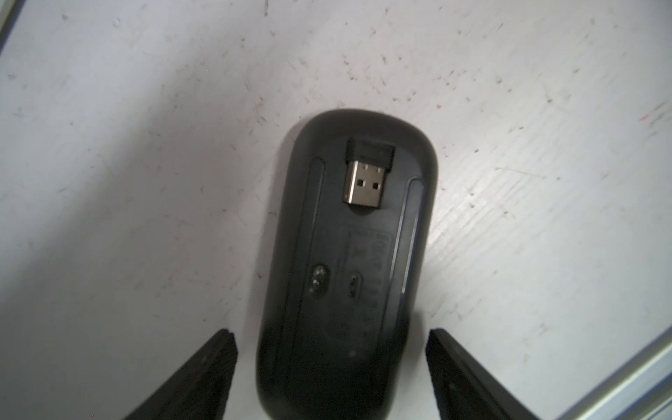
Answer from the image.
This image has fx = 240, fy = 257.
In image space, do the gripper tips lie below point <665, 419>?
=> No.
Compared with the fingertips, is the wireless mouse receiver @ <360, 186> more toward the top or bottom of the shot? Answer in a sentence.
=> The wireless mouse receiver @ <360, 186> is nearer the top of the shot than the fingertips.
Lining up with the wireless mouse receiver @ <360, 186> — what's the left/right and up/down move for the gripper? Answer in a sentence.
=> In the plane normal to the approach direction, the tool must move to align with the wireless mouse receiver @ <360, 186> by 0.9 cm to the right and 5.9 cm up.
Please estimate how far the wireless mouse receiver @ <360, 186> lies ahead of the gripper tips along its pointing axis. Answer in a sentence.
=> The wireless mouse receiver @ <360, 186> lies ahead of the gripper tips, along the gripper axis, by 0.9 cm.
